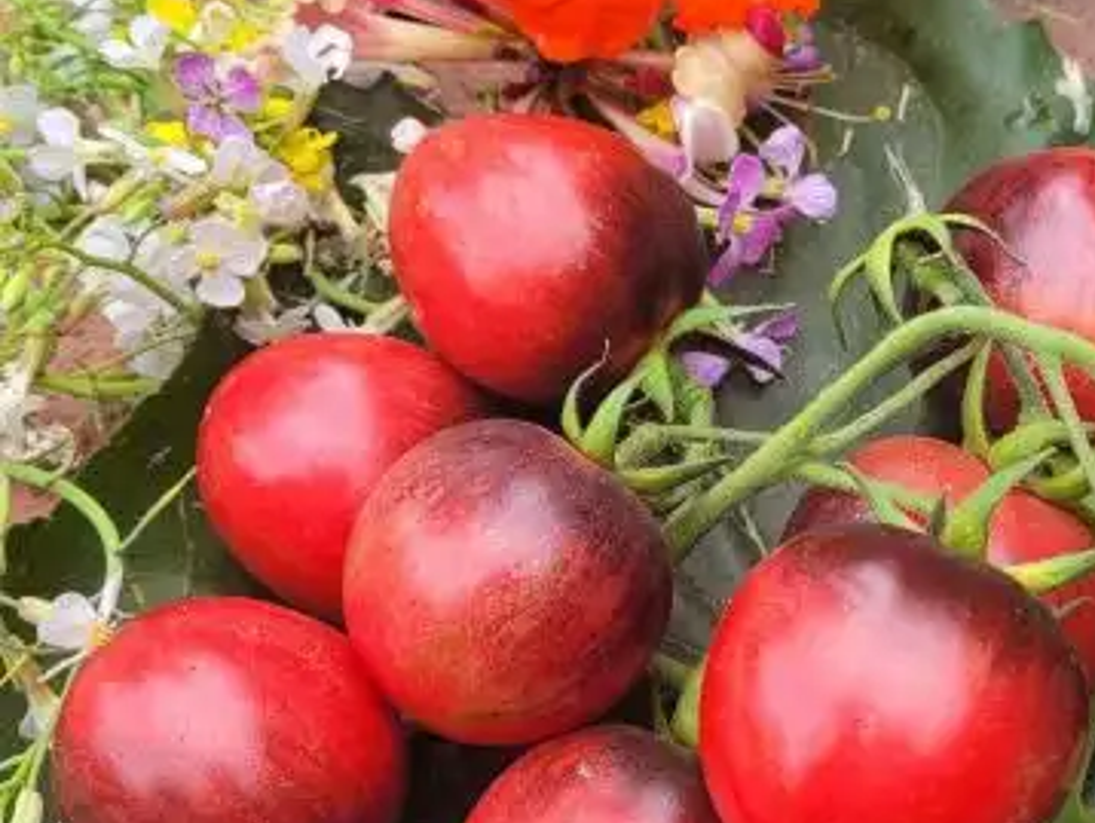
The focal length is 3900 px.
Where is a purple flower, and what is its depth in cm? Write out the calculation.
Location: (766, 200)
Opposite edges: (714, 283), (802, 136)
Size in pixels = √((802 - 714)² + (283 - 136)²) = 171 px
True size ≈ 2.1 cm
Depth = focal length · true size / size in pixels = 3900 · 2.1 / 171 = 47.9 cm
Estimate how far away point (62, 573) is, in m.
0.455
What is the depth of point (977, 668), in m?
0.384
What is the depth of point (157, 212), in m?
0.461
